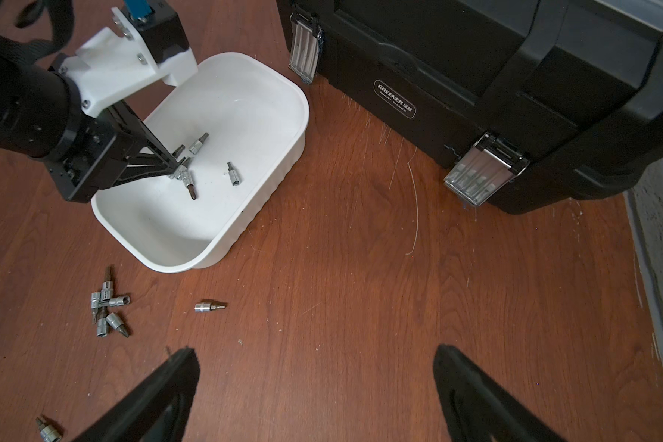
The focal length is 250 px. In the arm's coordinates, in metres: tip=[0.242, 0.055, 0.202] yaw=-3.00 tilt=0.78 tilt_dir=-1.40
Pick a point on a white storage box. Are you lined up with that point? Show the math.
White storage box: pixel (238, 101)
Where the gripper would land, going straight down: (326, 327)
Offset right in the picture: about -0.127 m
Offset up in the picture: about 0.286 m
Picture right, in the arm's axes = (cos(yaw), sin(yaw)) = (cos(-3.00), sin(-3.00)) = (-0.990, -0.141)
Picture up, in the arm's axes = (-sin(yaw), cos(yaw)) = (0.141, -0.990)
Move = offset right * picture right + offset up * picture up = -0.127 * (-0.990, -0.141) + 0.286 * (0.141, -0.990) = (0.166, -0.265) m
New position = tip + move = (0.242, 0.055) + (0.166, -0.265) = (0.408, -0.210) m
Length of the move = sqrt(0.166^2 + (-0.265)^2) = 0.313 m
Lined up (within 0.02 m)? 0.313 >= 0.02, so no
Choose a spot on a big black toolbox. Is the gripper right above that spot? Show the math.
Big black toolbox: pixel (557, 81)
Where the gripper would land, going straight down: (326, 327)
Offset right in the picture: about 0.161 m
Offset up in the picture: about 0.158 m
Picture right, in the arm's axes = (cos(yaw), sin(yaw)) = (cos(-3.00), sin(-3.00)) = (-0.990, -0.141)
Picture up, in the arm's axes = (-sin(yaw), cos(yaw)) = (0.141, -0.990)
Move = offset right * picture right + offset up * picture up = 0.161 * (-0.990, -0.141) + 0.158 * (0.141, -0.990) = (-0.137, -0.179) m
New position = tip + move = (0.242, 0.055) + (-0.137, -0.179) = (0.105, -0.124) m
Length of the move = sqrt((-0.137)^2 + (-0.179)^2) = 0.225 m
Lined up (within 0.02 m)? 0.225 >= 0.02, so no
